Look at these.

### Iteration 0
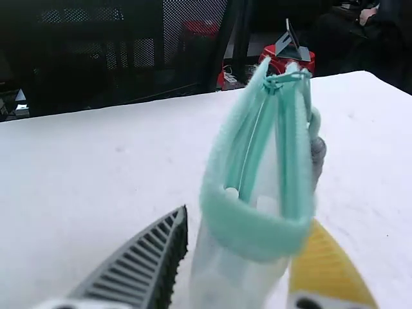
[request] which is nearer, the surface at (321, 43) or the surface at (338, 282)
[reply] surface at (338, 282)
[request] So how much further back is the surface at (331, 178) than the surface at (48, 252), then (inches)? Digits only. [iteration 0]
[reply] 4.5

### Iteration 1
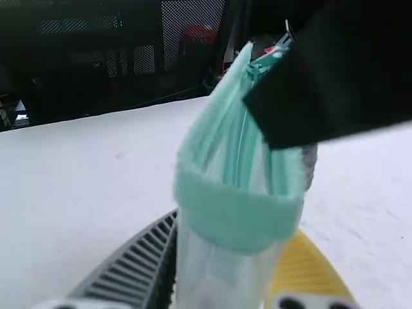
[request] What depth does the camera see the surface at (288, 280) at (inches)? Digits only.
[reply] 3.7

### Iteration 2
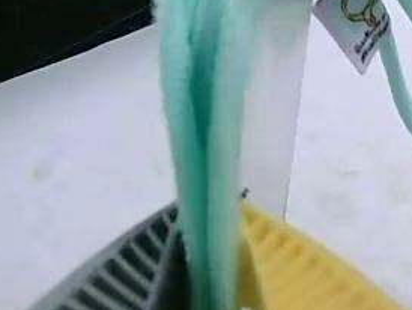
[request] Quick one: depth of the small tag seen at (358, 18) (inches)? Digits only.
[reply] 8.7
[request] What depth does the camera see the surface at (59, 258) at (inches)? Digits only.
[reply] 15.1
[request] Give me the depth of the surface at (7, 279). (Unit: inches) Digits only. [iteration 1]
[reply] 10.2

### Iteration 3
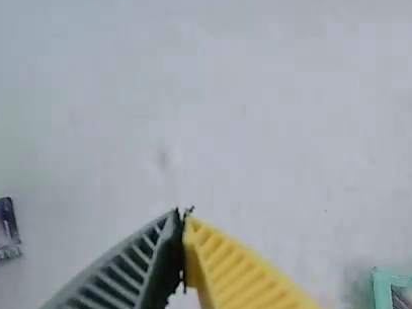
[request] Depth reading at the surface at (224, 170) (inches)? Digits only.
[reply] 13.5
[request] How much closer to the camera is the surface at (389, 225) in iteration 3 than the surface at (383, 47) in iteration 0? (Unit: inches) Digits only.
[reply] 44.0
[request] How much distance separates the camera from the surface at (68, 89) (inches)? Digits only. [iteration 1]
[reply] 22.5
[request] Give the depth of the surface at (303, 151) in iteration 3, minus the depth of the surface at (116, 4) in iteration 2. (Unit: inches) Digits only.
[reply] -13.4
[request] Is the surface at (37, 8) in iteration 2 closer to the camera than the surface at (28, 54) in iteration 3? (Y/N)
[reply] N.
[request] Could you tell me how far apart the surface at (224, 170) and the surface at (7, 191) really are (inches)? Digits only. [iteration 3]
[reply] 6.8
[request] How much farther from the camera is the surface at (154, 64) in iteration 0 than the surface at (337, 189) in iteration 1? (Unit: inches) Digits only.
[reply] 9.4
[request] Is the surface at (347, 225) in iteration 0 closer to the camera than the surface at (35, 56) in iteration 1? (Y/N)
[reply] Y.
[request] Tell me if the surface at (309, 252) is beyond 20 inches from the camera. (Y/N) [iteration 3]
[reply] N.
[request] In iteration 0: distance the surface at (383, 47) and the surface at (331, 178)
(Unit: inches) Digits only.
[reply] 53.8
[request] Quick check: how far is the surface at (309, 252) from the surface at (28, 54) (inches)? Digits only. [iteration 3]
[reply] 11.3
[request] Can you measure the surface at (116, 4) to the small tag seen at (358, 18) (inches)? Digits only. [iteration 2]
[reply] 19.4
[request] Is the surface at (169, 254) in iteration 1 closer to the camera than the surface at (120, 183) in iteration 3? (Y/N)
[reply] Y.
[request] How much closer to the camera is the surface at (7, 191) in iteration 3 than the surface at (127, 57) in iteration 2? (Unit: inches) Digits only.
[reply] 6.3
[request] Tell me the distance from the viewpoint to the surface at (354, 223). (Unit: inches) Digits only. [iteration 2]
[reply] 14.4
